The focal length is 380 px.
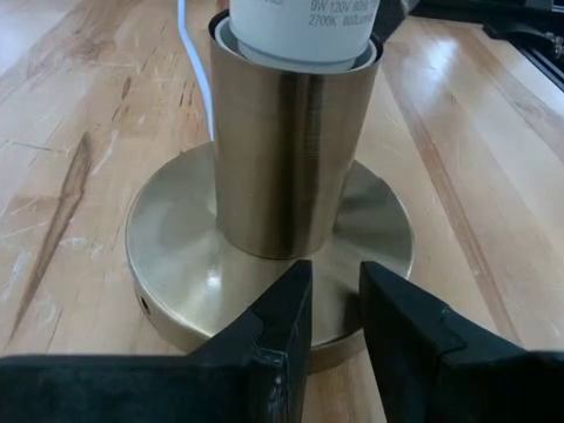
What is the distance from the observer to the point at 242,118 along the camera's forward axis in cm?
9.4

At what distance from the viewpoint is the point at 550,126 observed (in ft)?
0.902

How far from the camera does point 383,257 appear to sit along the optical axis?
130mm

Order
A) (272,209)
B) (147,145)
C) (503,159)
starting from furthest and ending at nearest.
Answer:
(503,159) > (147,145) > (272,209)

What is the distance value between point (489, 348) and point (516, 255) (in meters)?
0.151

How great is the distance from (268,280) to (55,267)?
9.2 centimetres

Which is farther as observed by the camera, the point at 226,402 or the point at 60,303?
the point at 60,303

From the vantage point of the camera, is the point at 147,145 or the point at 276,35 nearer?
the point at 276,35

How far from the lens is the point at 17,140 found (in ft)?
0.667

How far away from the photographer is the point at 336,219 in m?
0.133

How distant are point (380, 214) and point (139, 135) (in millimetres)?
144

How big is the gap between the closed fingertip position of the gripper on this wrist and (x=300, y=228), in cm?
2.0

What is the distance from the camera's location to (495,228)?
0.196 m

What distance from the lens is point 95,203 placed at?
0.179m

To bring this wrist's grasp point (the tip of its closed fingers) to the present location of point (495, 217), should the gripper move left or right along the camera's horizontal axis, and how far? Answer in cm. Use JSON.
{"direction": "right", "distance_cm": 10.1}

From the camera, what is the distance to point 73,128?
0.704 ft

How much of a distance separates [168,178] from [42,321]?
6.7 cm

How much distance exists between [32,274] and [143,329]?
2.05 inches

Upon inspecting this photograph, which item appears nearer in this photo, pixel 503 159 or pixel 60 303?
pixel 60 303

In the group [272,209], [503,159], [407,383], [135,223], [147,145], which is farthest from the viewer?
[503,159]

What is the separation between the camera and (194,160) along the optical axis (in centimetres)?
15.5

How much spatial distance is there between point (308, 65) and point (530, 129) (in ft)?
0.848

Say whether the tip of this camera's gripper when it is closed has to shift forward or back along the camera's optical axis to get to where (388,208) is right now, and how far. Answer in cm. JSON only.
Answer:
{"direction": "forward", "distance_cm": 3.8}

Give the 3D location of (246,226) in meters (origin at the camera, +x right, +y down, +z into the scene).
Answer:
(-0.011, 0.005, 0.118)

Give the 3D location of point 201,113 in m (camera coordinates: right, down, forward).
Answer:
(-0.049, -0.061, 0.238)

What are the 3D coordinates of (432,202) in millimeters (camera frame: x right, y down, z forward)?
(84, -5, 206)

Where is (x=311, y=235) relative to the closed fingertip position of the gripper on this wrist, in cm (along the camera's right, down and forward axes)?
(-0.7, -1.2, 1.2)
